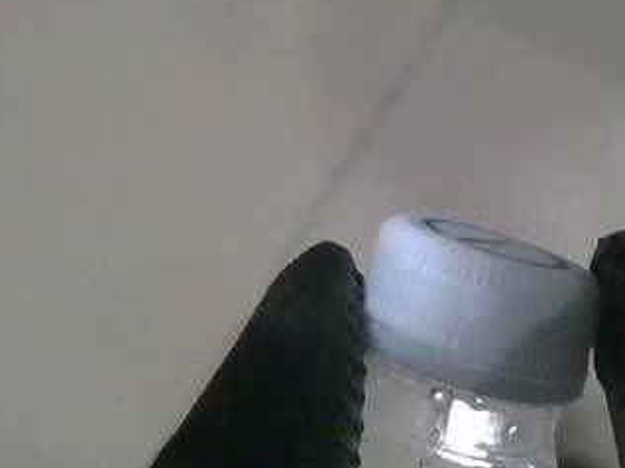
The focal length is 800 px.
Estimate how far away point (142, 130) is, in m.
0.782
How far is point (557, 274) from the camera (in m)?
0.095
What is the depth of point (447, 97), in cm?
71.3
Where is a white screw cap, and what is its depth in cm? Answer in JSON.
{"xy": [474, 309], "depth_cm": 9.2}
